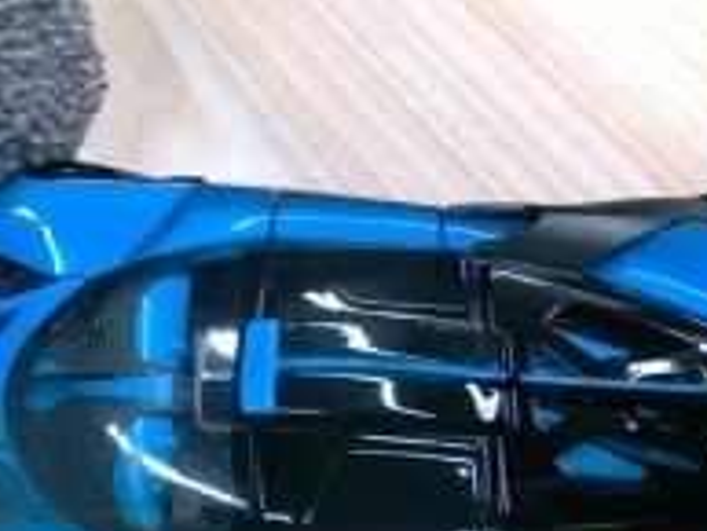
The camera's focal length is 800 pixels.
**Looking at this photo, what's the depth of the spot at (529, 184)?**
15.0 cm

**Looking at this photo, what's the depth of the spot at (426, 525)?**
8.6 cm

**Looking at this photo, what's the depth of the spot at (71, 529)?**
8.7 cm

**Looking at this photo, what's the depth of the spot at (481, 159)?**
15.2 cm

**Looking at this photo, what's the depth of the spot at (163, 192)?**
10.9 cm

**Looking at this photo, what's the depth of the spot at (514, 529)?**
8.7 cm

